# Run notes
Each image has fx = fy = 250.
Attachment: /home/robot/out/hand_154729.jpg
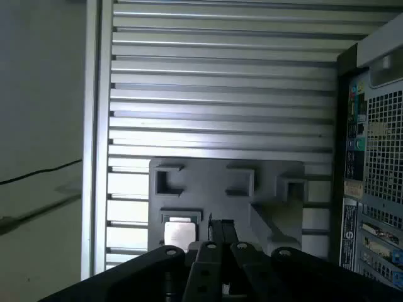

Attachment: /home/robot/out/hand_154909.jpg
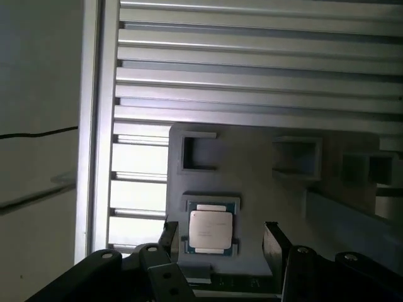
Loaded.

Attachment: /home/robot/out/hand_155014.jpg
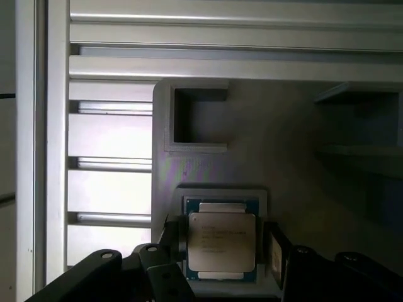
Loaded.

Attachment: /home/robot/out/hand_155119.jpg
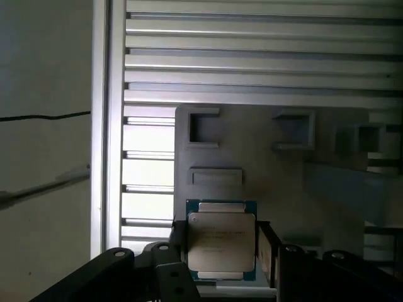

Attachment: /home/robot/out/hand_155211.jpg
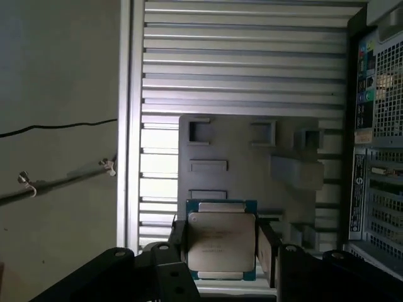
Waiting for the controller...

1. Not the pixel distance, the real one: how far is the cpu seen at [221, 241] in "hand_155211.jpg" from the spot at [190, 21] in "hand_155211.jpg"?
Roughly 0.352 metres in a straight line.
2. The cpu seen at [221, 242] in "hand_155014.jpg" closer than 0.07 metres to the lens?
No
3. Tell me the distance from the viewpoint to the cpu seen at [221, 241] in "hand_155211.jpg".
I'd estimate 0.158 metres.
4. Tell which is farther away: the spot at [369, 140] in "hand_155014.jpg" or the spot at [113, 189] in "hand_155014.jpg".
The spot at [113, 189] in "hand_155014.jpg" is deeper.
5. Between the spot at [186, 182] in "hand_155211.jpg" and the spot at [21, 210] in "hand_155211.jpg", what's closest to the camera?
I'd say the spot at [186, 182] in "hand_155211.jpg".
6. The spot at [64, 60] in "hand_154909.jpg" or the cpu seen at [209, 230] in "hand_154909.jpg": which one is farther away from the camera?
The spot at [64, 60] in "hand_154909.jpg" is further.
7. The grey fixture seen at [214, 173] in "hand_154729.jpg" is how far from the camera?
I'd say 0.349 metres.
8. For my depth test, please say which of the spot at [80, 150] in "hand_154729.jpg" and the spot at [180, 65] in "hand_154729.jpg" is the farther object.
The spot at [80, 150] in "hand_154729.jpg", by depth.
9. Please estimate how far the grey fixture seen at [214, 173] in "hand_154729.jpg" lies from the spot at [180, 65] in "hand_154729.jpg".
The distance is about 0.159 metres.
